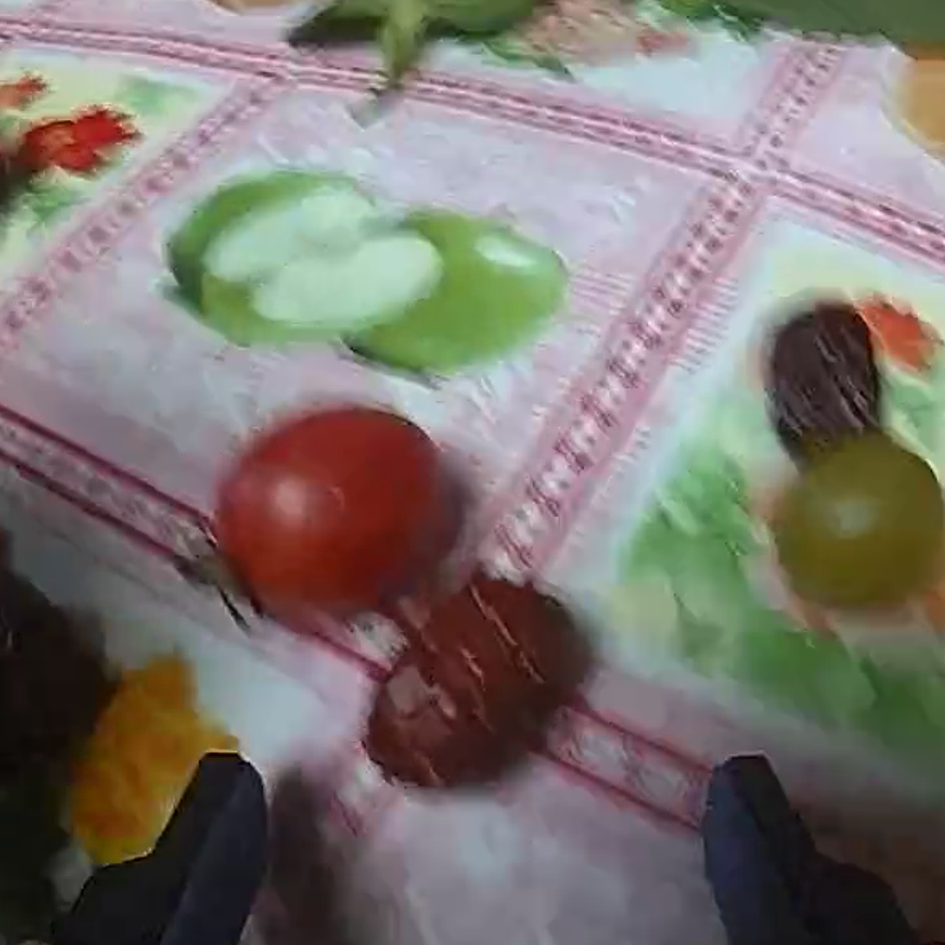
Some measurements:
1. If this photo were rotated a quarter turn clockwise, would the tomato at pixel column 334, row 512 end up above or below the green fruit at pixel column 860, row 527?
Above.
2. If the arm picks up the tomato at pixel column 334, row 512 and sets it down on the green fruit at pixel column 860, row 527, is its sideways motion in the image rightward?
Yes.
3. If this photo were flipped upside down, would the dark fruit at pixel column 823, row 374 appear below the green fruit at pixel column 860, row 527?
Yes.
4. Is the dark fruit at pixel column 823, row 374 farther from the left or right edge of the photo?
Left.
